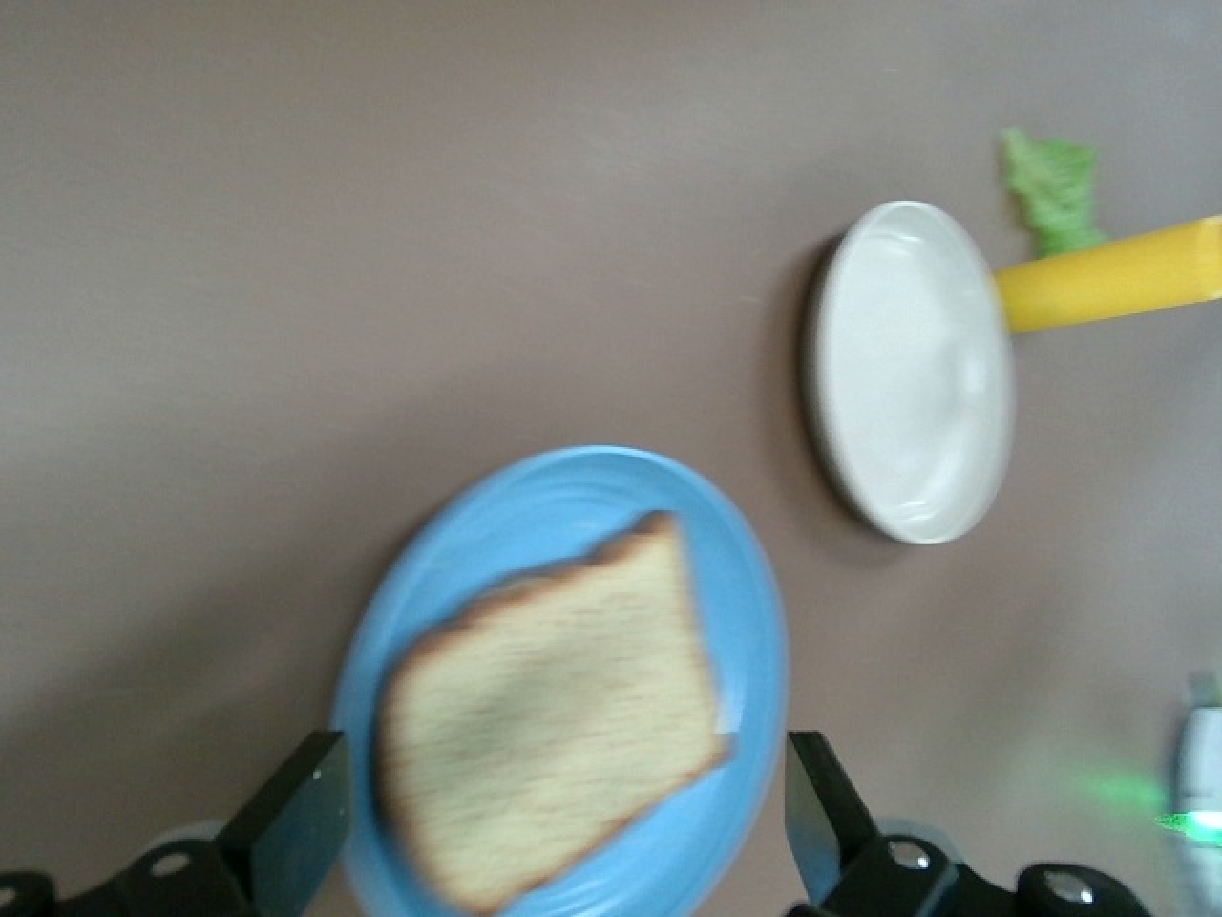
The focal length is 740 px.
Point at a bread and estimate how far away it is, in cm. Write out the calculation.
Pixel: (545, 717)
Endpoints: (384, 814), (699, 631)
Size in pixels = √((699 - 384)² + (814 - 631)²) = 364 px
Physical size ≈ 14.2 cm
Distance from the camera = focal length × physical size / size in pixels = 740 × 14.2 / 364 = 28.9 cm
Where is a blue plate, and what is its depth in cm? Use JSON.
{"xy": [554, 505], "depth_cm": 29.7}
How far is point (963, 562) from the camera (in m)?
0.512
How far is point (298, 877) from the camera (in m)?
0.125
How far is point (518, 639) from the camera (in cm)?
26.5
